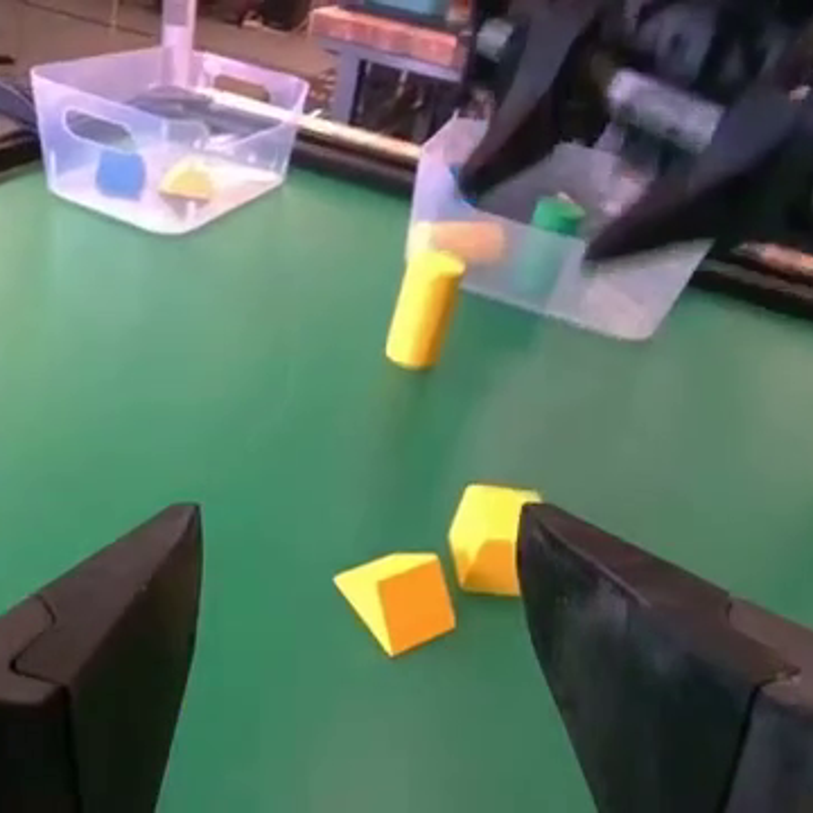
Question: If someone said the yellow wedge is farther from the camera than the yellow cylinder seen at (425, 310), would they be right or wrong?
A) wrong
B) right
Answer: A)

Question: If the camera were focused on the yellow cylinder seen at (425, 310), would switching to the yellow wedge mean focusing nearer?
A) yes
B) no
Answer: A)

